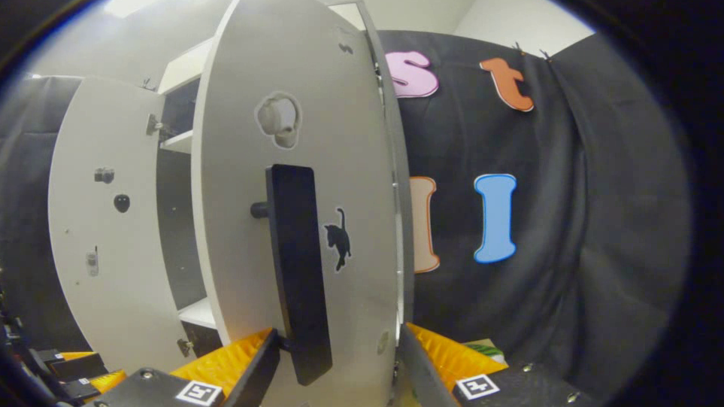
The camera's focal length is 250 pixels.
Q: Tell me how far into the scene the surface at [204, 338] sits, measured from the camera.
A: About 16.9 inches.
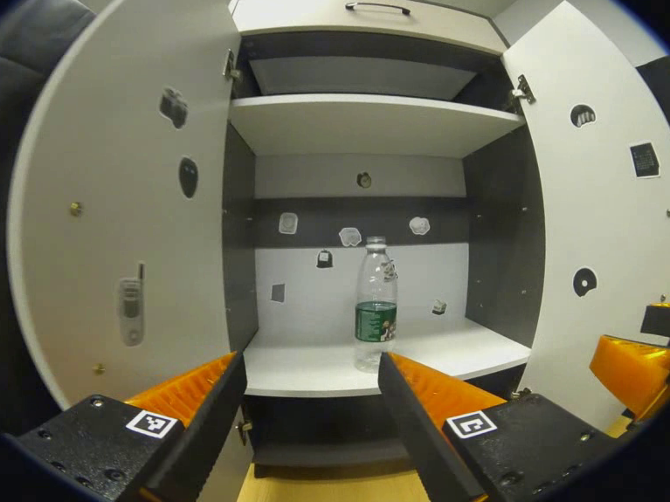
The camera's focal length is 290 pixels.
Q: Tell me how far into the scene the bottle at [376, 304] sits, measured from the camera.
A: About 14.8 inches.
